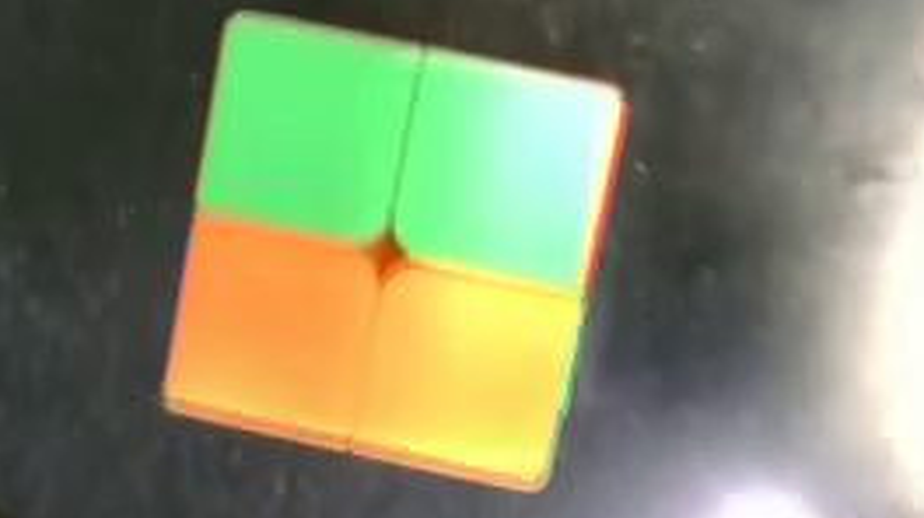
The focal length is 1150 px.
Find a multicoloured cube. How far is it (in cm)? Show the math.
Location: (411, 166)
Edge pixels: (348, 450), (430, 49)
Size in the image = sqrt((430 - 348)**2 + (450 - 49)**2) = 409 px
True size ~ 5.4 cm
Distance from the camera = focal length * true size / size in the image = 1150 * 5.4 / 409 = 15.2 cm
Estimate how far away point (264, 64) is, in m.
0.148
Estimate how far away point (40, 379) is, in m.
0.207
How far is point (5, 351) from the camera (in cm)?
20.7
